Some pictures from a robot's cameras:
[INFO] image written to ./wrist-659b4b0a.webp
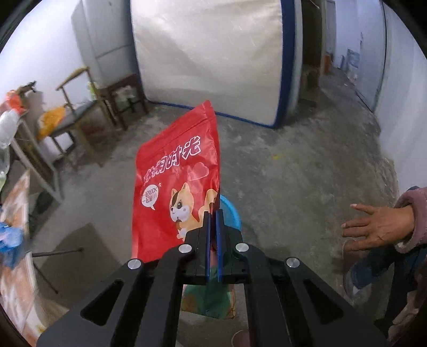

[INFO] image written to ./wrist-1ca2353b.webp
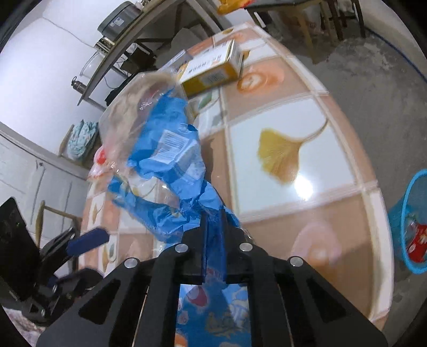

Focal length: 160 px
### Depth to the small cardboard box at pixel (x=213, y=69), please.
176 millimetres.

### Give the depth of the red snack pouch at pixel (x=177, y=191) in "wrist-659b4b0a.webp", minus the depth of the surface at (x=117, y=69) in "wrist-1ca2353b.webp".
-1098 millimetres.

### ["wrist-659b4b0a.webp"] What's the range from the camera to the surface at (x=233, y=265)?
68 millimetres.

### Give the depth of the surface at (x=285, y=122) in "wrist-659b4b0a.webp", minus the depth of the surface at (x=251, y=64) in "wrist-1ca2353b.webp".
864 millimetres.

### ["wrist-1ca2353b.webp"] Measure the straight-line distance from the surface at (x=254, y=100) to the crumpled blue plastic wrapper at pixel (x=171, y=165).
105 millimetres.

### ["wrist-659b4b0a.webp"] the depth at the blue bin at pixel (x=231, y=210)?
436 millimetres.

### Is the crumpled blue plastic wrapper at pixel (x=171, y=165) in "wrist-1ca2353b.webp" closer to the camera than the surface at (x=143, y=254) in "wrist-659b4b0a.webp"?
Yes.

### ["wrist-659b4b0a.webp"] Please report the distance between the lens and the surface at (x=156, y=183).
173 millimetres.

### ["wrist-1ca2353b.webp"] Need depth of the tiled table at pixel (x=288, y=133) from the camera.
117 millimetres.

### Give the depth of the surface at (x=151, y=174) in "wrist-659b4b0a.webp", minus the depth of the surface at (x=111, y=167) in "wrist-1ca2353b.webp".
-72 millimetres.

